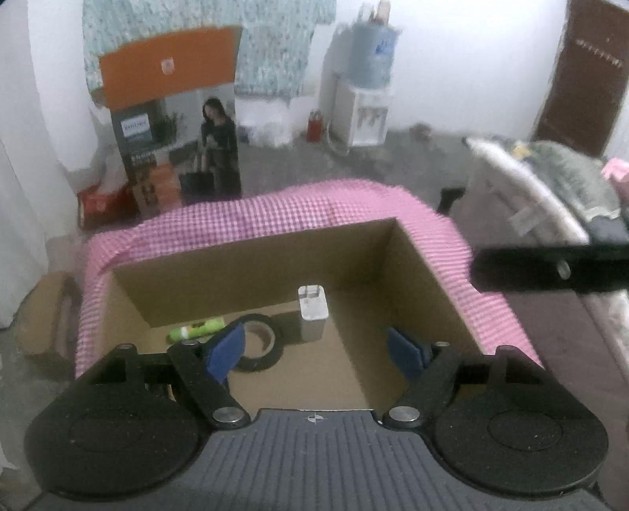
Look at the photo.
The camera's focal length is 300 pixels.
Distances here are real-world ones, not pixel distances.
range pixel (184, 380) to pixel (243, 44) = 1.59 m
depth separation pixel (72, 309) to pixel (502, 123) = 1.23 m
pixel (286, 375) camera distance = 0.28 m
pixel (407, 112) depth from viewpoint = 1.72 m
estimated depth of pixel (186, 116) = 0.82 m
